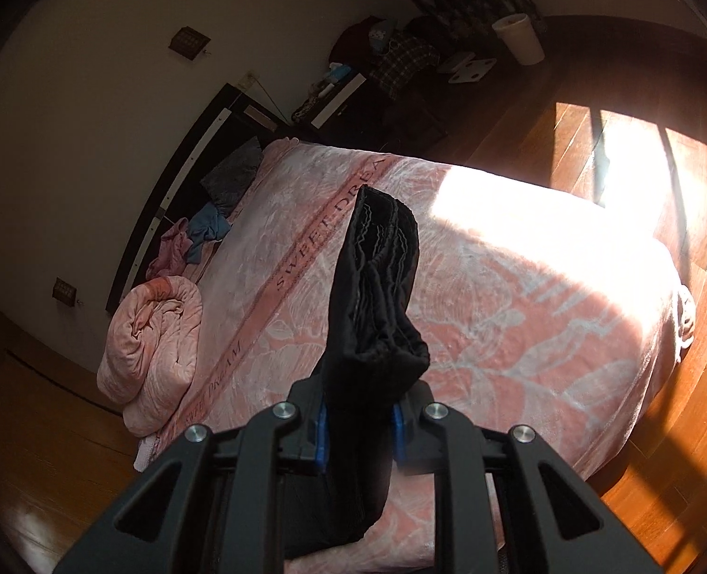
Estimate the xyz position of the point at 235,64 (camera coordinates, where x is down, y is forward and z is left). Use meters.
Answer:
(-1.433, 1.336, 0.771)

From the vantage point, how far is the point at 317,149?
3.328 ft

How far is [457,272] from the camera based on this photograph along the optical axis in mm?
305

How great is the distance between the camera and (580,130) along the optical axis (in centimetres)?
67.6

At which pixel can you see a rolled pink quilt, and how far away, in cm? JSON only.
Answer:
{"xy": [152, 350], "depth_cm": 84.6}

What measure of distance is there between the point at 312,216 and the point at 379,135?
123.0 centimetres

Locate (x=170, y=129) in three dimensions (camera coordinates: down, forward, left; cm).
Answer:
(-101.3, 138.8, 118.9)

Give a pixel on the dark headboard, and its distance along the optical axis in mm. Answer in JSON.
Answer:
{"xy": [180, 181], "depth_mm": 1547}

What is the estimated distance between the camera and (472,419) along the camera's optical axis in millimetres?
213

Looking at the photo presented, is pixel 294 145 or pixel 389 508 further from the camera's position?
pixel 294 145

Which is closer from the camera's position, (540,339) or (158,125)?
(540,339)

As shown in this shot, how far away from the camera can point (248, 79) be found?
1.419 m

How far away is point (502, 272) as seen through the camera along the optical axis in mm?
263

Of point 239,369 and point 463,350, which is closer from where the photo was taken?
point 463,350

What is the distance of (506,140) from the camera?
36.23 inches

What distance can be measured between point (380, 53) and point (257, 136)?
935mm

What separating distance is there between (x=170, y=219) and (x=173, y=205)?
0.100 meters

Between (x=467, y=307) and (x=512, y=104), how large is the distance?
1.254m

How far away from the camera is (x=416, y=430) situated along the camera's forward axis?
0.075 metres
